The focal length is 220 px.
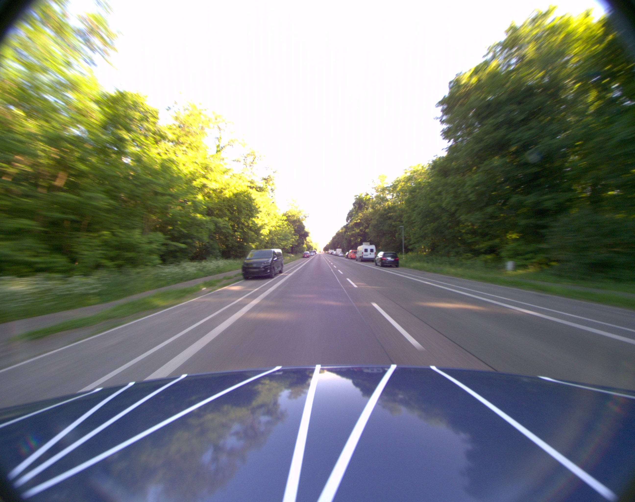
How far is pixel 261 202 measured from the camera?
36.5 metres

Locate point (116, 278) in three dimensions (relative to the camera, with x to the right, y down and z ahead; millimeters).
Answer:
(-10140, 1257, 11150)

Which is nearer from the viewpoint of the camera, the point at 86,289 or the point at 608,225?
the point at 86,289

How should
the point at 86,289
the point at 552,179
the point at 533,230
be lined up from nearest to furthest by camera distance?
1. the point at 86,289
2. the point at 552,179
3. the point at 533,230

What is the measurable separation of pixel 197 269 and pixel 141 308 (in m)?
9.37

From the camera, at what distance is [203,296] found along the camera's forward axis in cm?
1017

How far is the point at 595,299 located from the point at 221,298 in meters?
12.9

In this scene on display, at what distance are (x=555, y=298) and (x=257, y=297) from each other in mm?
10715

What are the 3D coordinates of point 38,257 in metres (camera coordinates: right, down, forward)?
(-11.80, 0.15, 9.37)

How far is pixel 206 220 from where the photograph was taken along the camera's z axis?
776 inches

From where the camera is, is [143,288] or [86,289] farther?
[143,288]

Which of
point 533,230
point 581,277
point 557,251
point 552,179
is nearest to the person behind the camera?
point 581,277

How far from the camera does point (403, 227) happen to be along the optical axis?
117 ft

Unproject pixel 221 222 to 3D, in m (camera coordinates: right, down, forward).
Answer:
(-9.91, -3.14, 22.73)

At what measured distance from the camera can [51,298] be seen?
742 cm

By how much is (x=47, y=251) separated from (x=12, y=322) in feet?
16.0

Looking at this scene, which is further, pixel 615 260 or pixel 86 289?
pixel 615 260

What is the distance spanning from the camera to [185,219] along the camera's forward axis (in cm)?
1741

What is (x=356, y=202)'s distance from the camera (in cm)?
7013

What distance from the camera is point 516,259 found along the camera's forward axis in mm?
15141

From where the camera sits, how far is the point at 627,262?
363 inches

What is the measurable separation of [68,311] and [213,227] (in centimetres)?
1325

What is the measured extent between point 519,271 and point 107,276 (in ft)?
76.4
